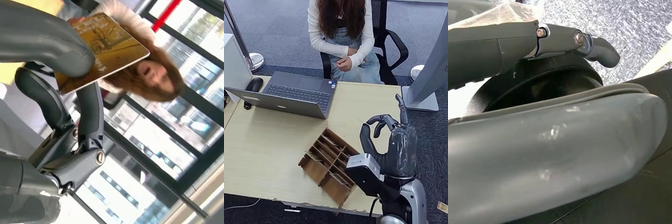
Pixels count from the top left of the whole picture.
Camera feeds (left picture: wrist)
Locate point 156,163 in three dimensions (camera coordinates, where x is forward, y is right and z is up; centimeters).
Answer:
(378.9, 80.5, -93.5)

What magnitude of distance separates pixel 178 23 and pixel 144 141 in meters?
2.180

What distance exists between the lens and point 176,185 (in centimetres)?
360.5

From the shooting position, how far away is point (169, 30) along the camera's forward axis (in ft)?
12.360

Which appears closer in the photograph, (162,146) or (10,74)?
(10,74)

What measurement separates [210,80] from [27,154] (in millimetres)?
3294

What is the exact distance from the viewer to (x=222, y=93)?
138.45 inches

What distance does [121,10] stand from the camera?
1002mm

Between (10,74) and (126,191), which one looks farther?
(126,191)

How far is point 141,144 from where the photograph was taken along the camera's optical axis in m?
3.875

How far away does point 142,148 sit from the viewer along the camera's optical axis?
386.2cm

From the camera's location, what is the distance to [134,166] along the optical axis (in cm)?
392.5

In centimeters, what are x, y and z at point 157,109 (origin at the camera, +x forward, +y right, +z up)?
(380.0, 81.0, 4.5)

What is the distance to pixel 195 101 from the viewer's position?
359.2cm

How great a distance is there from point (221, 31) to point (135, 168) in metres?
2.765

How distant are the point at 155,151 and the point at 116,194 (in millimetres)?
1147

